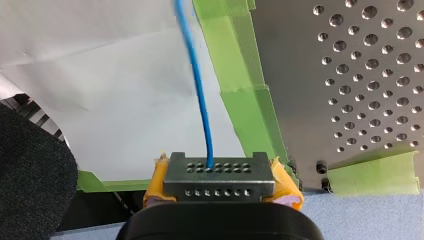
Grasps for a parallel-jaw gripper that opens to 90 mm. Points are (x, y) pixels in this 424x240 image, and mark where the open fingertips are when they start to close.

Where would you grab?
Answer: [[190, 82], [214, 127]]

